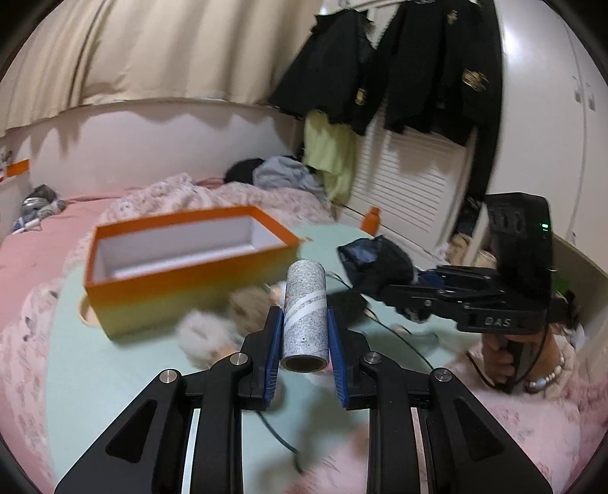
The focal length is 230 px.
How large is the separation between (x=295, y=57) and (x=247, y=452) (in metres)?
1.702

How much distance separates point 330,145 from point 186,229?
0.985 m

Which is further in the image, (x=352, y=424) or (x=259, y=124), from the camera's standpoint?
(x=259, y=124)

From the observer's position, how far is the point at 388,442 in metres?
0.041

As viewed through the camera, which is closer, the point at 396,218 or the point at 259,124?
the point at 396,218

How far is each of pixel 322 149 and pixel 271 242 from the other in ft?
3.159

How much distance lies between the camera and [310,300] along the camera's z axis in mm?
116

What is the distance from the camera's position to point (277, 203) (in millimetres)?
1083

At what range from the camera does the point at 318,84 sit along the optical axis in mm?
924

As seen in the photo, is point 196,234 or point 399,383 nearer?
point 399,383

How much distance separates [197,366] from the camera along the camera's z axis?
179 mm

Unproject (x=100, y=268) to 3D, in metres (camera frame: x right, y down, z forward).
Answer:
(-0.222, 0.015, 0.186)

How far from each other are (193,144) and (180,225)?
120.1cm

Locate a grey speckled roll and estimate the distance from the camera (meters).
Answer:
[306, 300], 0.116 meters

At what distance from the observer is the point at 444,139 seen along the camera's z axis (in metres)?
0.713

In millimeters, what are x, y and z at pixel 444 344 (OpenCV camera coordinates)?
(188, 118, 250)

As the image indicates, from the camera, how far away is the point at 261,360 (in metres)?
0.079

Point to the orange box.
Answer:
[182,258]

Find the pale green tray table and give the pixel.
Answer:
(114,365)

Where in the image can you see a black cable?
(374, 318)

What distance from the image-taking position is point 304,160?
51.32 inches
